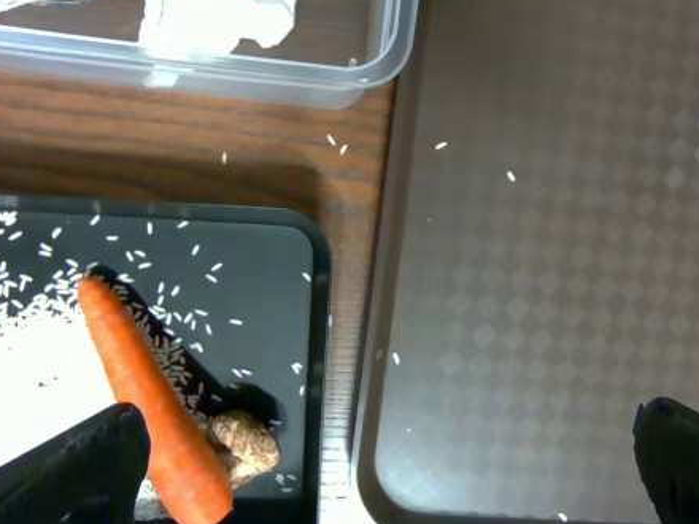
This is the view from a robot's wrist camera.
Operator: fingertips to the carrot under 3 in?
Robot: nope
